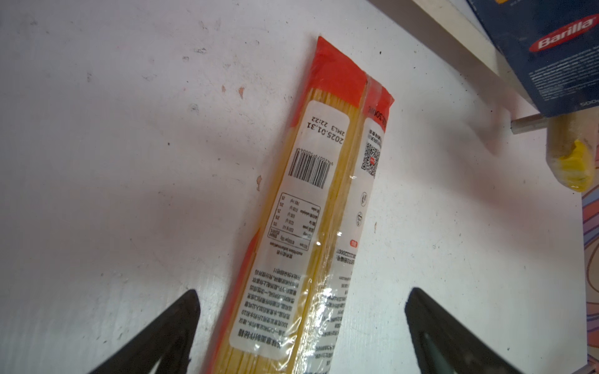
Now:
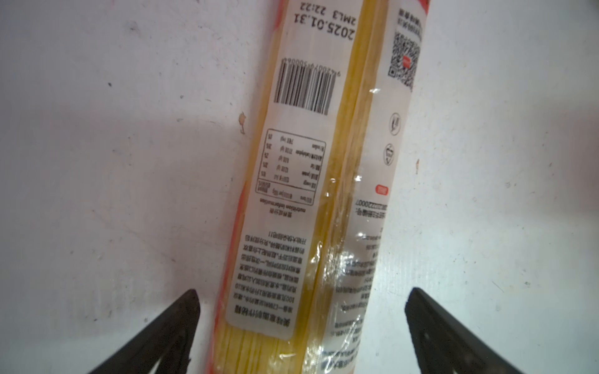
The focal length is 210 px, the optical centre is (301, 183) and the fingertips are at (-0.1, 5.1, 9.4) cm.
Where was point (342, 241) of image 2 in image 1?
[325, 279]
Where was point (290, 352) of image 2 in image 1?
[279, 372]
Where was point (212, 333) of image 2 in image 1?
[213, 354]
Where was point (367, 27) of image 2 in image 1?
[351, 138]
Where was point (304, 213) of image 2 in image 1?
[301, 256]
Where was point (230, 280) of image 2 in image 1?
[237, 307]
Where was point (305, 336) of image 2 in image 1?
[292, 358]
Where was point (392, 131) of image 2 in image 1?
[362, 203]
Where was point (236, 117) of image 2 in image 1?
[255, 178]
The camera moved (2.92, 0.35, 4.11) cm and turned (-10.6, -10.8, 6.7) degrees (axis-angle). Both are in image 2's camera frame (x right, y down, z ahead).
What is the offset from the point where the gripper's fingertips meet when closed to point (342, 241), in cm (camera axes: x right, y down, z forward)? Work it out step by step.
In image 1: (325, 279)
Lens distortion: small
Without the rotation = (325, 279) rotated by (10.6, 10.8, -6.7) degrees = (372, 233)
Shift in x = 372 − 342 = 30 px
Pixels from centre = 372 − 301 = 71 px
Depth = (focal length × move right − pixels from centre × move ahead) ÷ shift = (210 × 2.92 − 71 × 4.11) ÷ 30 = (613.2 − 291.81) ÷ 30 = 321.39 ÷ 30 = 10.7 cm
Right of the camera ≈ 2.1 cm
Down from the camera ≈ 2.8 cm
Offset = (right, down, depth) − fingertips = (2.1, 2.8, 10.7) − (-0.1, 5.1, 9.4) = (2.2, -2.3, 1.3) cm
Would the fingertips close on that exact spot? no
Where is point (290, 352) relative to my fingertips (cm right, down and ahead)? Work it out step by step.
In image 1: (279, 372)
Lens distortion: small
Without the rotation = (279, 372) rotated by (10.6, 10.8, -6.7) degrees = (336, 311)
Shift in x = 336 − 290 = 46 px
Pixels from centre = 336 − 301 = 35 px
Depth = (focal length × move right − pixels from centre × move ahead) ÷ shift = (210 × 2.92 − 35 × 4.11) ÷ 46 = (613.2 − 143.85) ÷ 46 = 469.35 ÷ 46 = 10.2 cm
Right of the camera ≈ -0.6 cm
Down from the camera ≈ 7.7 cm
Offset = (right, down, depth) − fingertips = (-0.6, 7.7, 10.2) − (-0.1, 5.1, 9.4) = (-0.5, 2.6, 0.8) cm
Would the fingertips close on that exact spot? no
